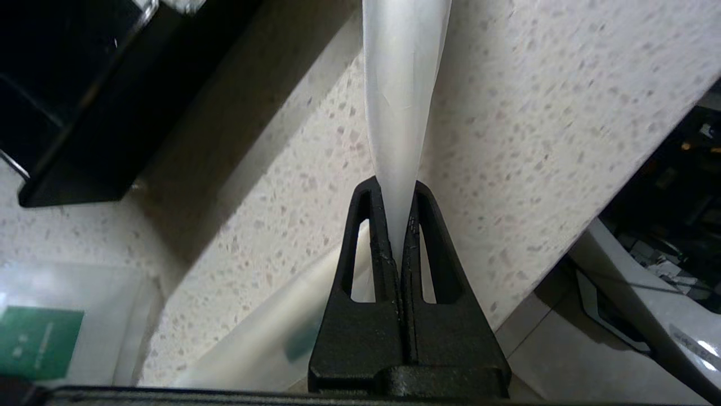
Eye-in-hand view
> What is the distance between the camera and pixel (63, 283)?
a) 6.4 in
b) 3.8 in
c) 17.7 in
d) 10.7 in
a)
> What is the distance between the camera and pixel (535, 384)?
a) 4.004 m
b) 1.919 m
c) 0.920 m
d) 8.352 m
c)
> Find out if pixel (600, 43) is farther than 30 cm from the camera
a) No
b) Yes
a)
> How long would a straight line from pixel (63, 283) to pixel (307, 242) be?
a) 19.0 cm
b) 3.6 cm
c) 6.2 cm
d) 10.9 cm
d)
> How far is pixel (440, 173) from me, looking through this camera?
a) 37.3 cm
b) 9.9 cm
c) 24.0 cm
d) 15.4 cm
d)
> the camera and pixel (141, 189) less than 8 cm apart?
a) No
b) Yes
a)
